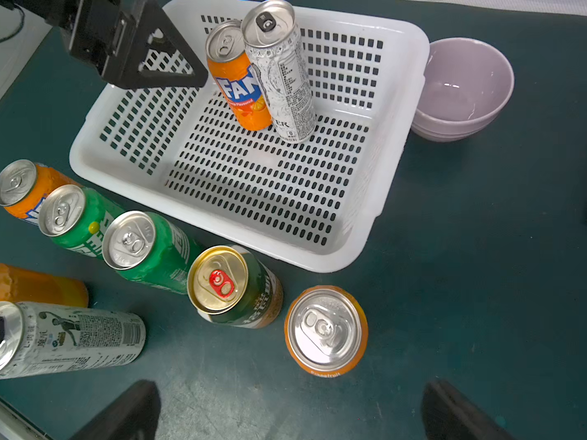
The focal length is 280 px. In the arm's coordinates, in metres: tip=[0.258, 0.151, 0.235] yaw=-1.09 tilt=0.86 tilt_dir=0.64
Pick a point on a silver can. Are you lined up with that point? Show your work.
Silver can: pixel (23, 339)
Where the gripper would land if lowered vertically: (313, 378)
Gap right in the image ≈ -0.224 m
Gap up in the image ≈ 0.022 m
Image right, in the arm's axes = (cos(yaw), sin(yaw)) = (cos(-1.09), sin(-1.09)) = (0.462, -0.887)
Image up, in the arm's axes = (-sin(yaw), cos(yaw)) = (0.887, 0.462)
Move = gap right × image right + gap up × image up = -0.224 × (0.462, -0.887) + 0.022 × (0.887, 0.462) = (-0.084, 0.209) m
Target = tip + move = (0.258, 0.151) + (-0.084, 0.209) = (0.174, 0.360) m
Length of the move = √((-0.084)² + 0.209²) = 0.225 m
Lined up (within 0.02 m)? 0.225 ≥ 0.02, so no
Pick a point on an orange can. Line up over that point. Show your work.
Orange can: pixel (28, 180)
Where the gripper would land if lowered vertically: (313, 378)
Gap right in the image ≈ -0.313 m
Gap up in the image ≈ 0.182 m
Image right, in the arm's axes = (cos(yaw), sin(yaw)) = (cos(-1.09), sin(-1.09)) = (0.462, -0.887)
Image up, in the arm's axes = (-sin(yaw), cos(yaw)) = (0.887, 0.462)
Move = gap right × image right + gap up × image up = -0.313 × (0.462, -0.887) + 0.182 × (0.887, 0.462) = (0.017, 0.362) m
Target = tip + move = (0.258, 0.151) + (0.017, 0.362) = (0.275, 0.513) m
Length of the move = √(0.017² + 0.362²) = 0.362 m
Already lined up (within 0.02 m)? 0.362 ≥ 0.02, so no
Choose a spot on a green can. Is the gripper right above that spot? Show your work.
Green can: pixel (149, 250)
Where the gripper would land if lowered vertically: (313, 378)
Gap right in the image ≈ -0.148 m
Gap up in the image ≈ 0.097 m
Image right, in the arm's axes = (cos(yaw), sin(yaw)) = (cos(-1.09), sin(-1.09)) = (0.462, -0.887)
Image up, in the arm's axes = (-sin(yaw), cos(yaw)) = (0.887, 0.462)
Move = gap right × image right + gap up × image up = -0.148 × (0.462, -0.887) + 0.097 × (0.887, 0.462) = (0.018, 0.176) m
Target = tip + move = (0.258, 0.151) + (0.018, 0.176) = (0.276, 0.327) m
Length of the move = √(0.018² + 0.176²) = 0.177 m
Lined up (within 0.02 m)? 0.177 ≥ 0.02, so no
